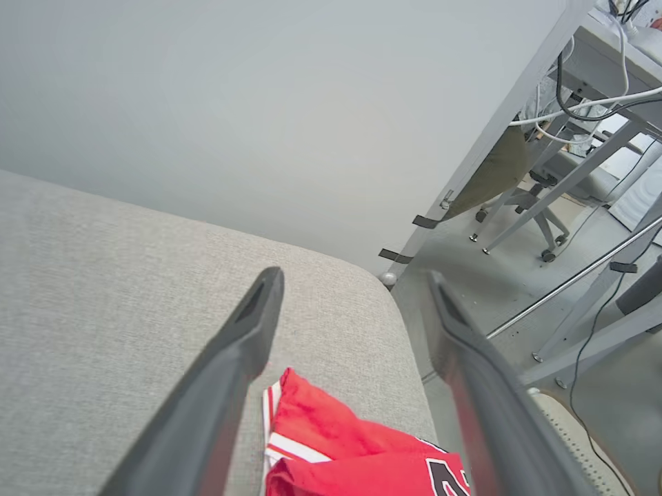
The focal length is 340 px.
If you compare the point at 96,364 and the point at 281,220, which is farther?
the point at 281,220

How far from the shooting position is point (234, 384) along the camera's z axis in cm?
7.4

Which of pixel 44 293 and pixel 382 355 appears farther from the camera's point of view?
pixel 382 355

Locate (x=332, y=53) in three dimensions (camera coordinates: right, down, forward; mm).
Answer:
(2, -259, 447)

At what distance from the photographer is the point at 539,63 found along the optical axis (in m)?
0.45

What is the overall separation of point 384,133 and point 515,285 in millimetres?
1322

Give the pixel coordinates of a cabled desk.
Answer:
(649, 82)

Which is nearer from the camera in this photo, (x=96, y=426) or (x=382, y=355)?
(x=96, y=426)

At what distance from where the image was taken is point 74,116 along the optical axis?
50.0 centimetres

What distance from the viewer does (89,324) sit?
0.862 ft

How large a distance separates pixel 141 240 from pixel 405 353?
0.32 meters

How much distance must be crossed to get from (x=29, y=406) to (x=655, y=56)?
94.2 centimetres

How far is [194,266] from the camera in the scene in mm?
357

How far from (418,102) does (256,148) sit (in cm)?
25.4

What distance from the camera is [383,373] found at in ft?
1.18

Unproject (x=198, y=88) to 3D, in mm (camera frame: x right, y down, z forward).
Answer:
(-186, -225, 477)

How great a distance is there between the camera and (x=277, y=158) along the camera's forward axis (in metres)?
0.54

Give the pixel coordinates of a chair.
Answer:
[522,204]

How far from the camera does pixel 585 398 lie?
99.8cm
